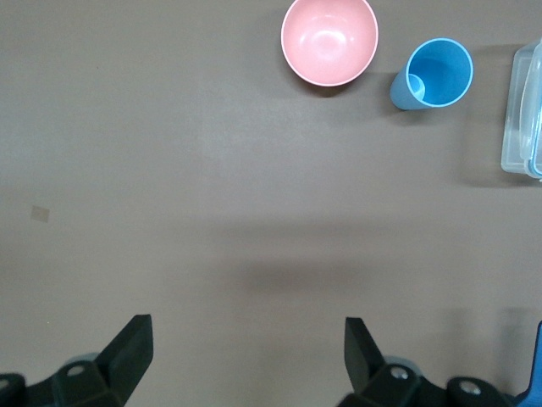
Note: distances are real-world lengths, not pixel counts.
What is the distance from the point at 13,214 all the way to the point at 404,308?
0.685 m

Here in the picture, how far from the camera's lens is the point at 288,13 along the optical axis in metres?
0.462

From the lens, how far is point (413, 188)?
53.4cm

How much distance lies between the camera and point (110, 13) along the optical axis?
0.510 meters

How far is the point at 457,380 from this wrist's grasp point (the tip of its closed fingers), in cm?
9.3

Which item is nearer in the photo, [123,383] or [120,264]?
[123,383]

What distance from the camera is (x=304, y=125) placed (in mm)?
525

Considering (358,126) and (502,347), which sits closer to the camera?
(358,126)

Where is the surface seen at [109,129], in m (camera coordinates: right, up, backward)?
(-0.267, 0.123, -0.532)

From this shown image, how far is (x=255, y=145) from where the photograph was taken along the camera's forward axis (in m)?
0.530

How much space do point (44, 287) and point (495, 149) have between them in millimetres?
796

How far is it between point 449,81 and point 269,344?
50.0 centimetres

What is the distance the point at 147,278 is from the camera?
56.1cm

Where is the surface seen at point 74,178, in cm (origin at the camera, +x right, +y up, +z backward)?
(-33.2, 4.4, -54.3)

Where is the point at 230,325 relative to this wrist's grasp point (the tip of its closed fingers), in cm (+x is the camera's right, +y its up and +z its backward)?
(-6.3, -14.9, -40.5)

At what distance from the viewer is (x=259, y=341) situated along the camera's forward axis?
571 millimetres

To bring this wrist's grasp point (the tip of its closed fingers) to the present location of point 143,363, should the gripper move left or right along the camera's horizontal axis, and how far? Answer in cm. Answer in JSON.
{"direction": "left", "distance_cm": 4.5}

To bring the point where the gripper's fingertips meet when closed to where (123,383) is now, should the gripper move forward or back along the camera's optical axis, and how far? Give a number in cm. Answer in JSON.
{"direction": "back", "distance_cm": 4.3}

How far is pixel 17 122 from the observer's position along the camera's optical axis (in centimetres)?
53.3

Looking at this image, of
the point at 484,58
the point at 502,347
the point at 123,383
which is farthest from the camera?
the point at 502,347

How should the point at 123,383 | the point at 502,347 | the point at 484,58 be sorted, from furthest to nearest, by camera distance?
the point at 502,347, the point at 484,58, the point at 123,383

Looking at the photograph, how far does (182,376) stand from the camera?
1.911 feet

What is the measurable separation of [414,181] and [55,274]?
630 mm

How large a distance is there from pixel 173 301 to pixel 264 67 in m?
0.419

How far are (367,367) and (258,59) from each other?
49.5cm

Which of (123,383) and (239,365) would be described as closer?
(123,383)

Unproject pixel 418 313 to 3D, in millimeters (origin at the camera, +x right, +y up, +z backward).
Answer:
(250, -186, -559)
